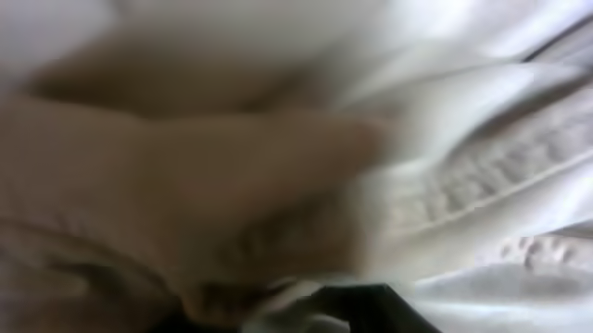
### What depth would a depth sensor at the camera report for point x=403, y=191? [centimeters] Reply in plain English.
Looks like 10.1 centimeters.

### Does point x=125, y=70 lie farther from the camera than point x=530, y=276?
Nope.

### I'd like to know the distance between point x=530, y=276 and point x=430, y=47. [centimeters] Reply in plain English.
It's about 10.0 centimeters.

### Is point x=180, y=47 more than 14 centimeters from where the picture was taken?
Nope.

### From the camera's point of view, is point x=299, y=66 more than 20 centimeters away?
Nope.

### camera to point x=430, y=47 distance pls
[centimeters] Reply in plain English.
It's about 9.8 centimeters away.

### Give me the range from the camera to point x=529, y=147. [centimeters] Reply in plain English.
10.9 centimeters, roughly.

